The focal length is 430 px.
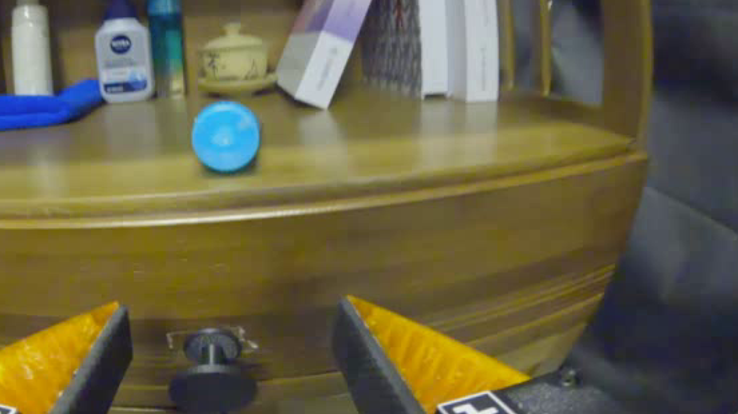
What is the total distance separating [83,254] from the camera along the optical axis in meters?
0.156

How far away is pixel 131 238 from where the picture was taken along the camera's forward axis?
0.159m

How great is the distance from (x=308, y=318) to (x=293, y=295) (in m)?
0.019

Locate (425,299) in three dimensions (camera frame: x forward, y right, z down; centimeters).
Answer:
(22.8, 3.3, 5.7)

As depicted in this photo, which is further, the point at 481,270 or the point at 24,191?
the point at 481,270

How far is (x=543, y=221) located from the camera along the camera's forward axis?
235 mm

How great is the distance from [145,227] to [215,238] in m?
0.030

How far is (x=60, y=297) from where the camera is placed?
16.1cm

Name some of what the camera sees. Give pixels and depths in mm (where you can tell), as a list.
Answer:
- tabletop (433, 154): 227 mm
- drawer knob (213, 370)

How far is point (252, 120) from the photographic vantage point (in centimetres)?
18.8

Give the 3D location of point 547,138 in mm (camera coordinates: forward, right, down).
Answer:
(256, 117, -43)

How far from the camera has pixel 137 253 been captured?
0.535ft

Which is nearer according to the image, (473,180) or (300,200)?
(300,200)

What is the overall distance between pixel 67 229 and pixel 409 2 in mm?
369

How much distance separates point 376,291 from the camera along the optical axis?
0.213 m

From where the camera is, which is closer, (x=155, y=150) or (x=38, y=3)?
(x=155, y=150)

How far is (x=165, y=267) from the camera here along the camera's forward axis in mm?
170

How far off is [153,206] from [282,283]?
0.232 ft
